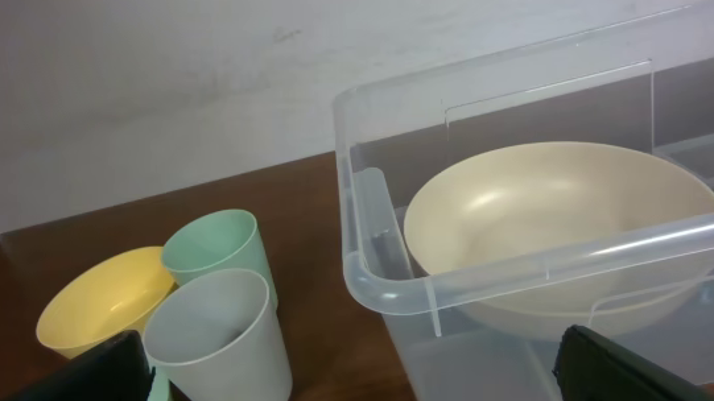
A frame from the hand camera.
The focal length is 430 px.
what is distance of the surface at x=103, y=385 to the camera
No need to be exact. Write numbers in words. three inches
For the log: distance between the surface at x=552, y=235 and the surface at x=591, y=243? No need to be exact. Write numbers in words. seven inches
If I'm looking through this camera, how far away is the surface at x=591, y=243? No need to be exact. Write numbers in words. seven inches
Using depth, how far is the surface at x=426, y=281 from the surface at x=704, y=148? No need to be exact. Write numbers in words. sixteen inches
Which one's nearer, the surface at x=704, y=148 or the surface at x=426, y=281? the surface at x=426, y=281
Next: the surface at x=552, y=235 or the surface at x=399, y=62, which is closer to the camera? the surface at x=552, y=235
What's the camera depth reading for the surface at x=79, y=333? No need to be exact. Write numbers in words. fifteen inches
